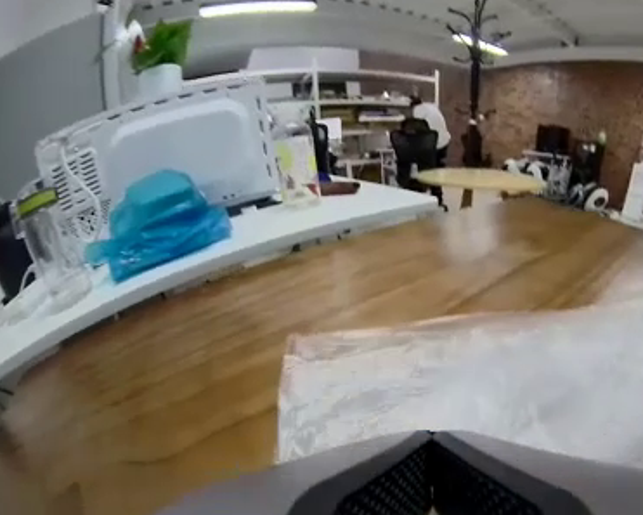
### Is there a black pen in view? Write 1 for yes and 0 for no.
0

### Tell me how far into the scene the bag at column 545, row 370 sits, measured from the camera. I need it in mm.
118 mm

